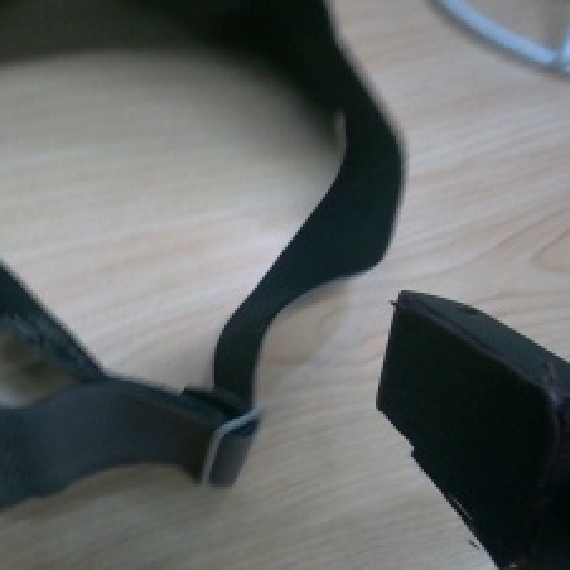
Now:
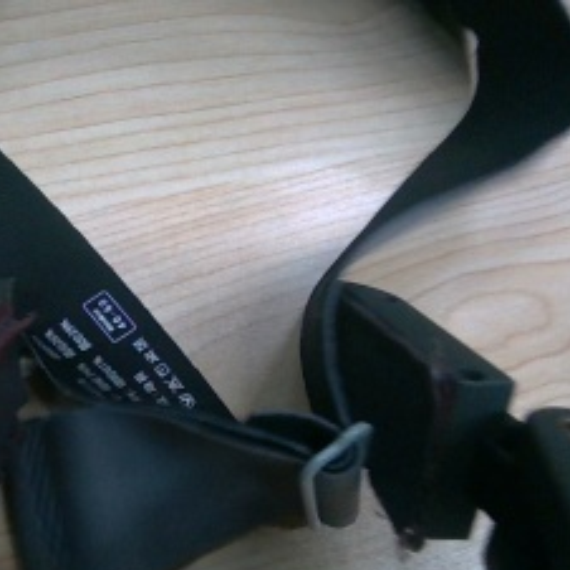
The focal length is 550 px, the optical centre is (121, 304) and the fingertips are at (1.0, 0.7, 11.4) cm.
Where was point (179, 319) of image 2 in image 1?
[114, 334]
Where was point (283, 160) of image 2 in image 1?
[197, 211]
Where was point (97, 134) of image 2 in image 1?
[49, 196]
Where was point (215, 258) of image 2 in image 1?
[144, 287]
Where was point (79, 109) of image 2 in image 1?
[35, 177]
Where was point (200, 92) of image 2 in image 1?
[130, 161]
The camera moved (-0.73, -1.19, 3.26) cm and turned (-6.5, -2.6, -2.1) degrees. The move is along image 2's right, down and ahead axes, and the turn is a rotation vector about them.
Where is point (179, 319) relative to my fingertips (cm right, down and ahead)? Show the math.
In image 1: (114, 334)
Lens distortion: small
Corrected for the turn = (114, 334) rotated by (6.5, 2.6, 2.1) degrees = (139, 272)
Disparity in y = 272 − 319 = -47 px
Pixels from centre = 272 − 304 = -32 px
Depth = (focal length × move down − pixels from centre × move ahead) / disparity = (550 × (-1.19) − (-32) × 3.26) / (-47) = (-654.5 − (-104.32)) / (-47) = -550.18 / (-47) = 11.7 cm
Right of the camera = (x − centre x) × depth / focal length = (179 − 121) × 11.7 / 550 = 1.2 cm
Down from the camera = (y − centre y) × depth / focal length = (319 − 304) × 11.7 / 550 = 0.3 cm
From the fingertips = (right, down, depth) − fingertips = (1.2, 0.3, 11.7) − (1.0, 0.7, 11.4) = (0.2, -0.4, 0.3) cm
Would the fingertips close on that exact spot? yes
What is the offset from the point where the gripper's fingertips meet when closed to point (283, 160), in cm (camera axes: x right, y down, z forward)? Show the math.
In image 1: (197, 211)
Lens distortion: small
Corrected for the turn = (197, 211) rotated by (6.5, 2.6, 2.1) degrees = (230, 148)
Disparity in x = 230 − 283 = -53 px
Pixels from centre = 230 − 121 = 109 px
Depth = (focal length × move right − pixels from centre × move ahead) / disparity = (550 × (-0.73) − 109 × 3.26) / (-53) = (-401.5 − 355.34) / (-53) = -756.84 / (-53) = 14.3 cm
Right of the camera = (x − centre x) × depth / focal length = (283 − 121) × 14.3 / 550 = 4.2 cm
Down from the camera = (y − centre y) × depth / focal length = (160 − 304) × 14.3 / 550 = -3.7 cm
From the fingertips = (right, down, depth) − fingertips = (4.2, -3.7, 14.3) − (1.0, 0.7, 11.4) = (3.2, -4.4, 2.9) cm
Would the fingertips close on that exact spot? no
